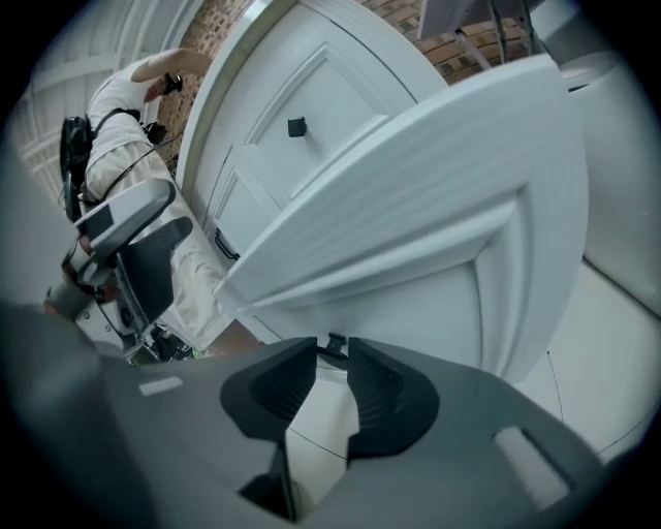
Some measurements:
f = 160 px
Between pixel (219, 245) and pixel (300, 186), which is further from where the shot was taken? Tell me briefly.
Comparing pixel (219, 245) and pixel (300, 186), the more distant object is pixel (219, 245).

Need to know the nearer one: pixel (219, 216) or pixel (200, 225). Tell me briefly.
Between pixel (219, 216) and pixel (200, 225), the one that comes first in depth is pixel (219, 216).

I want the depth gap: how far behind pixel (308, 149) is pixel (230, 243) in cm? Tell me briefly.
Pixel (230, 243) is more remote from the camera than pixel (308, 149) by 23.2 cm.

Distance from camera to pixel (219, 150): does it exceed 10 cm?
Yes

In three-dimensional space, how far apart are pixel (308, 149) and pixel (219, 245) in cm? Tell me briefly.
The distance from pixel (308, 149) to pixel (219, 245) is 42.1 cm.

